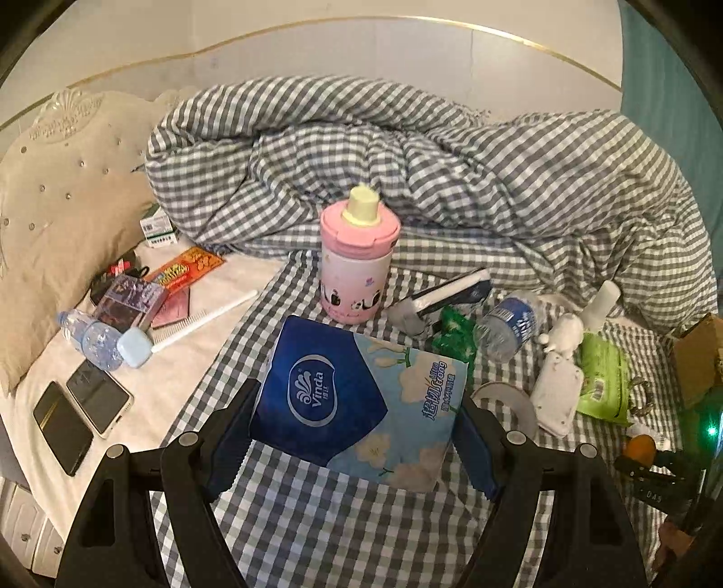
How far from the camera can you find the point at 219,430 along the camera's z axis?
0.075 metres

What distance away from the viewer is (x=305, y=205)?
391mm

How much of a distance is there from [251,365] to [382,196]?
10.57 inches

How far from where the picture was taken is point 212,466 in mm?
62

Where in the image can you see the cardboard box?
(698, 348)

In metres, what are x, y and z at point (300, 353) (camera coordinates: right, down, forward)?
(-0.018, 0.016, 0.099)

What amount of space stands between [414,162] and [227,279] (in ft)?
1.069

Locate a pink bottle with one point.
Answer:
(357,267)

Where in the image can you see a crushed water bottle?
[509,324]

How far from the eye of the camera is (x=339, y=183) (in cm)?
36.0

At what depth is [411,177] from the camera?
1.053ft

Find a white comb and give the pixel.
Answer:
(204,319)

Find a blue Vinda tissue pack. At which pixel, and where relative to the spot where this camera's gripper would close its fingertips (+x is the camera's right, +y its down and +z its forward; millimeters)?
(357, 403), offset (3, -3, -40)

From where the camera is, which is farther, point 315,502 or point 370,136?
point 370,136

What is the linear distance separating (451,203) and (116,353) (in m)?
0.496

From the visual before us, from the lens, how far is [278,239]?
15.95 inches

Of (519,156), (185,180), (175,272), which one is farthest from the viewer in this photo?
(175,272)

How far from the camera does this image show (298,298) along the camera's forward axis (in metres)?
0.368

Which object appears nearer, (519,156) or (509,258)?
(519,156)

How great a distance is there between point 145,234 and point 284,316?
417mm

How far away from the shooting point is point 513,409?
0.832 ft

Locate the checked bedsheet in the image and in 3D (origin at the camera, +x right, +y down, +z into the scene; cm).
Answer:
[316, 520], at (-2.9, 18.1, 18.8)

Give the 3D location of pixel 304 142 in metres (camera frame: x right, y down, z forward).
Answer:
(-0.067, -0.240, 0.345)
